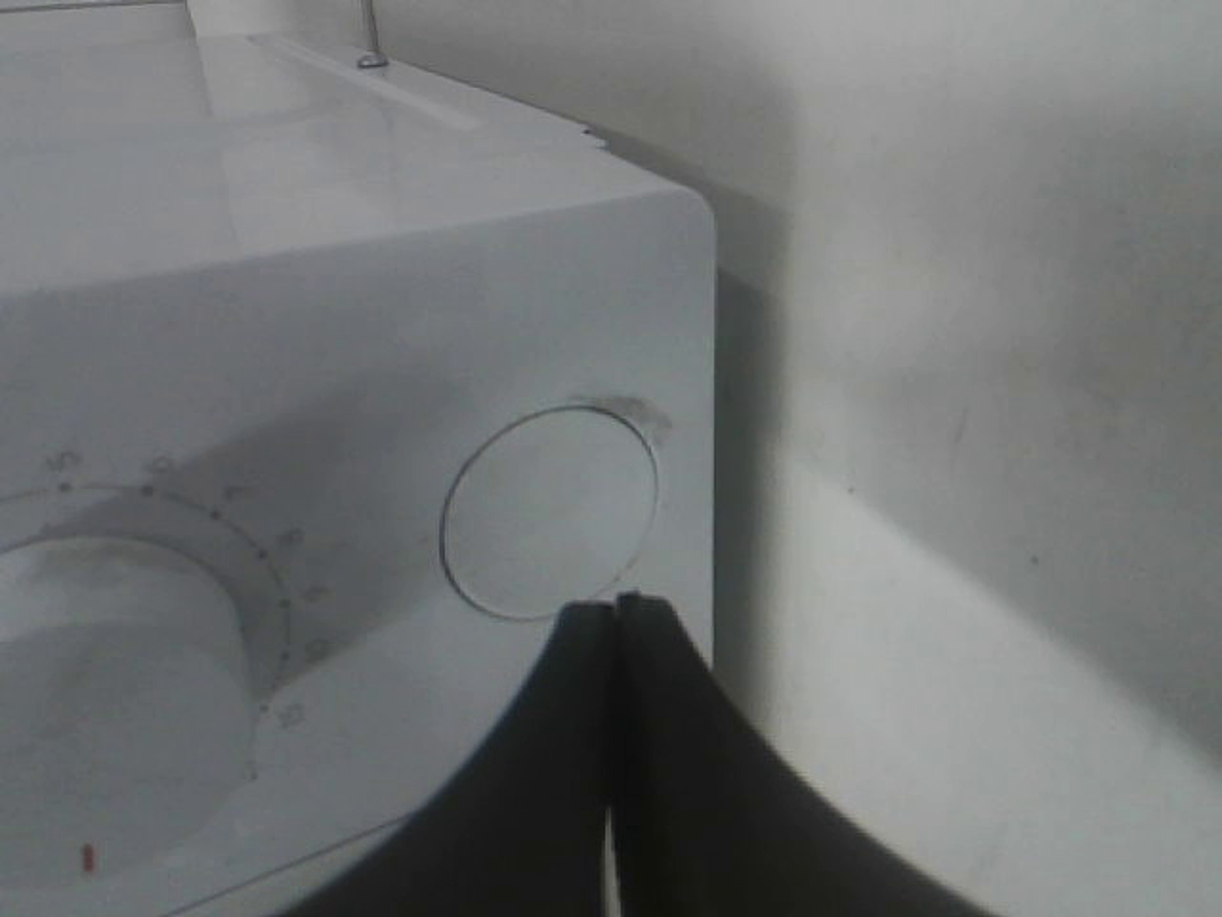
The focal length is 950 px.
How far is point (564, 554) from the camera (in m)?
0.14
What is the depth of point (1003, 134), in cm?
10.9
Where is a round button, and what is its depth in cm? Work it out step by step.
Pixel: (550, 507)
Endpoints: (442, 550), (658, 472)
Span in pixels = sqrt((658 - 442)**2 + (550 - 472)**2) = 230 px
True span ~ 3.4 cm
Distance from the camera = focal length * true span / span in pixels = 950 * 3.4 / 230 = 14.0 cm
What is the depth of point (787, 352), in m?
0.16
